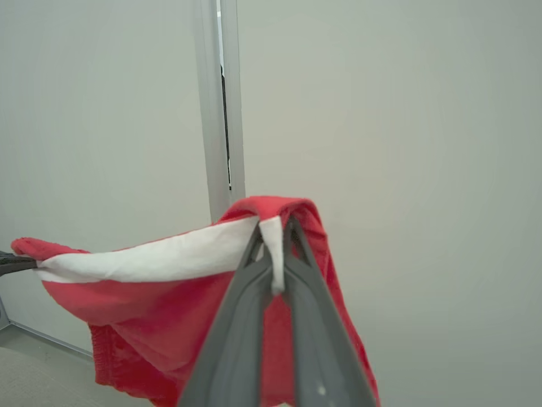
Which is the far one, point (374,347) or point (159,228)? point (159,228)
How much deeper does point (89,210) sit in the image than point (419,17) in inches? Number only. 12.4
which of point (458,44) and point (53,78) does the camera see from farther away point (53,78)
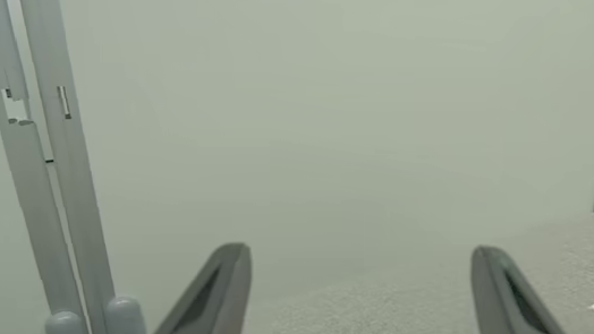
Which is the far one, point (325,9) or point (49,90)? point (325,9)
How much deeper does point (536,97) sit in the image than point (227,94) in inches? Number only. 9.1
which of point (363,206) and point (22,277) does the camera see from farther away point (363,206)
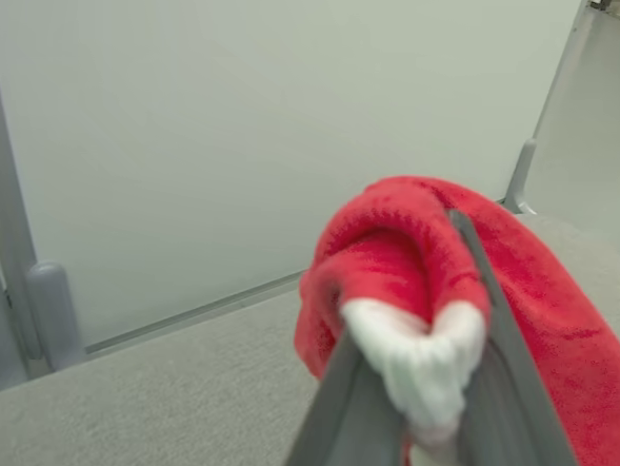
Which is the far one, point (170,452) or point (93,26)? point (93,26)
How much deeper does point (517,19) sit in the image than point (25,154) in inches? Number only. 9.8
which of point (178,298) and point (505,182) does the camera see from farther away point (505,182)
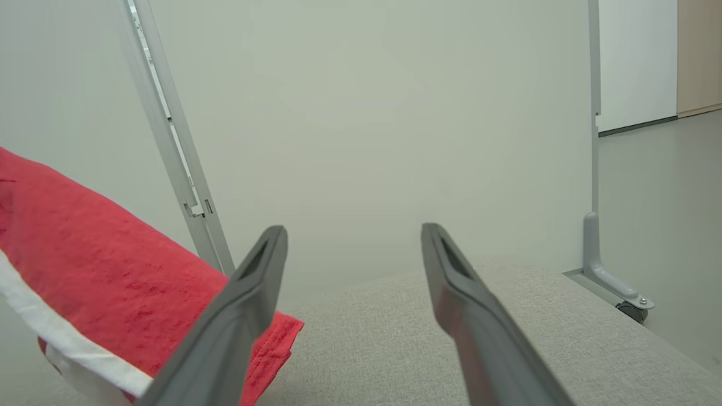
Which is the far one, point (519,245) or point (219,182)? point (519,245)
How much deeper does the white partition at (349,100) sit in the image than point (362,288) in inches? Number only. 9.6
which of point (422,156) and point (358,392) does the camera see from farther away point (422,156)
